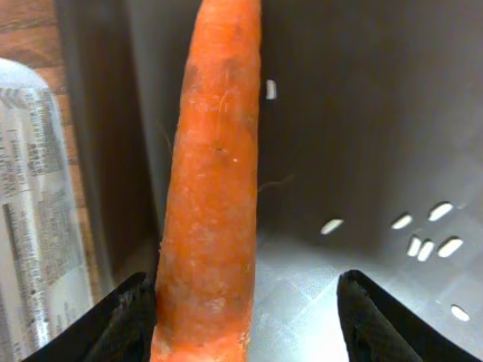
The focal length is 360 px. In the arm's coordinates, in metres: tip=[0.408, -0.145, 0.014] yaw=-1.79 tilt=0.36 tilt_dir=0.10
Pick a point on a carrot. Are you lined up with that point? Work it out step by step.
Carrot: pixel (206, 266)
Where the gripper would land: (243, 289)
Offset right in the picture ≈ -0.008 m
Offset up in the picture ≈ 0.009 m
Picture right, in the arm's axes = (cos(yaw), sin(yaw)) = (cos(-1.79), sin(-1.79)) = (-0.217, -0.976)
Picture up, in the arm's axes = (-sin(yaw), cos(yaw)) = (0.976, -0.217)
Move = offset right × picture right + offset up × picture up = -0.008 × (-0.217, -0.976) + 0.009 × (0.976, -0.217) = (0.011, 0.006) m
Target = tip + move = (0.408, -0.145) + (0.011, 0.006) = (0.419, -0.139) m
Length of the move = √(0.011² + 0.006²) = 0.013 m
Lined up (within 0.02 m)? 0.013 < 0.02, so yes
